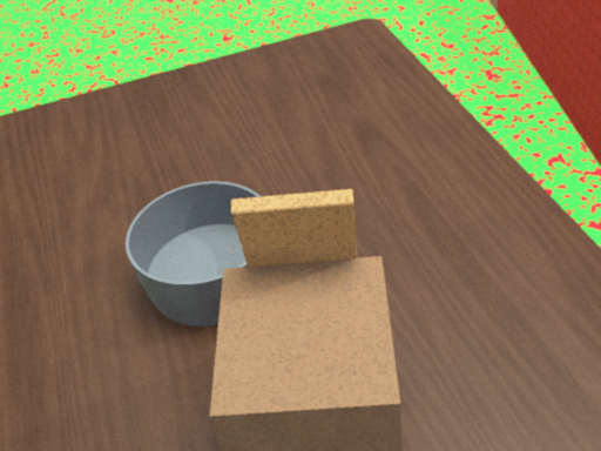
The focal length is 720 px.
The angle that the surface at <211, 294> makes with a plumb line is 4°.
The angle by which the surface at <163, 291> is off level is 87°.
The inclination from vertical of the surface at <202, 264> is 90°.
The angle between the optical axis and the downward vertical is 47°.
